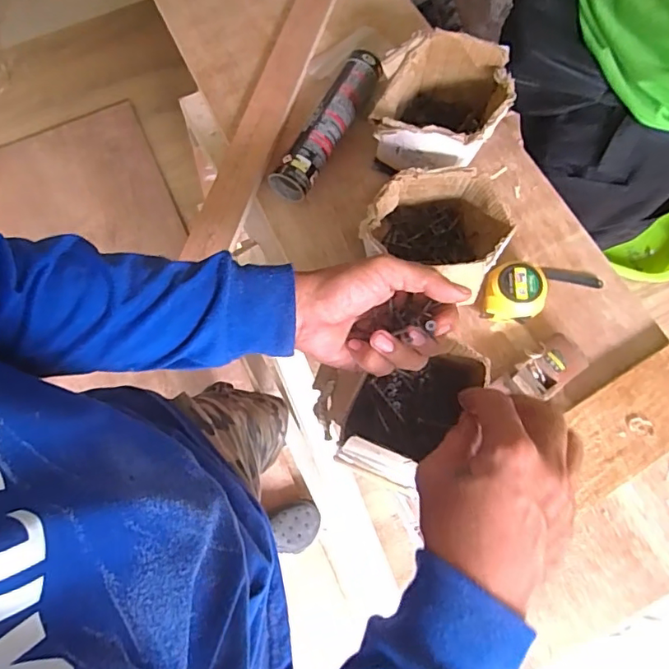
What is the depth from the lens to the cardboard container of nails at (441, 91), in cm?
60.5
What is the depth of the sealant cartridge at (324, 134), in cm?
65.2
